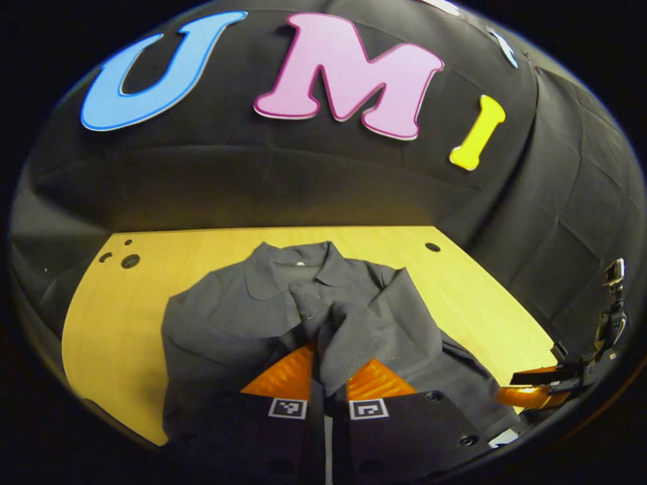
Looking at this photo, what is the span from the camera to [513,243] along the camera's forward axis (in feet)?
2.044

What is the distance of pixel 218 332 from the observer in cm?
26.6

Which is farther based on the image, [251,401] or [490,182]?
[490,182]

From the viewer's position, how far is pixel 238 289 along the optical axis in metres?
0.361

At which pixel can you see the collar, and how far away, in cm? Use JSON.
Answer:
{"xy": [297, 266], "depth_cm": 44.7}

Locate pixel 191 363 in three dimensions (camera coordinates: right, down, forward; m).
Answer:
(-0.177, 0.178, 0.201)

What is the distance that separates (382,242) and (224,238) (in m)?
0.426

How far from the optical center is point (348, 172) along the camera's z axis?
46.8 cm

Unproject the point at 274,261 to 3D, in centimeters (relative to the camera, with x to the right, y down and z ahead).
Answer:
(-10.3, 4.5, 44.4)

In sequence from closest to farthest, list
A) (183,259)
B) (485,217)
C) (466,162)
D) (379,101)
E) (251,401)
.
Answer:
1. (251,401)
2. (379,101)
3. (183,259)
4. (466,162)
5. (485,217)

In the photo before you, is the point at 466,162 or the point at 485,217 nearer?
the point at 466,162

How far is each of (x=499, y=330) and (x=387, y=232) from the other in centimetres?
45.8

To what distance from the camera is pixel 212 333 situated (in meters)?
0.261

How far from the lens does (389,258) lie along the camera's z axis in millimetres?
532

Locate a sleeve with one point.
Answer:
[331, 337]

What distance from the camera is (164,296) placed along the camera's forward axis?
0.319 metres

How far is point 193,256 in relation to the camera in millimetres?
431

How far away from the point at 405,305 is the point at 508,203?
60.1 cm

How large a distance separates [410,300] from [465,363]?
0.175 m
